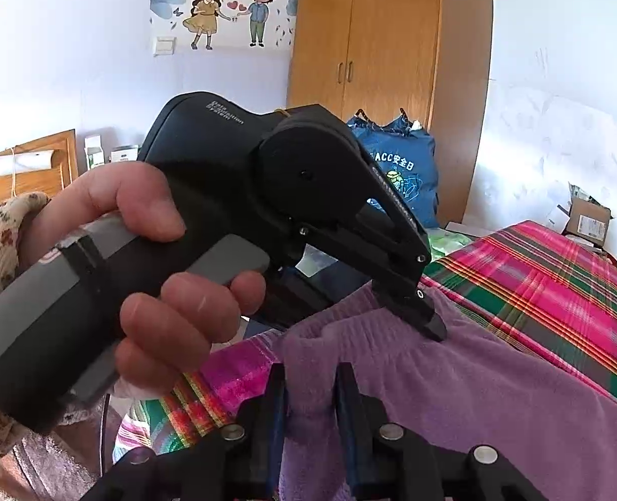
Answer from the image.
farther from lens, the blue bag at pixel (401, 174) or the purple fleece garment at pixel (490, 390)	the blue bag
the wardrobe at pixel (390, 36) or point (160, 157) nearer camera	point (160, 157)
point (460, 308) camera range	24.0 cm
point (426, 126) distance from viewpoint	98.6 cm
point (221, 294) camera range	9.1 cm
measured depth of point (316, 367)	12.1 cm
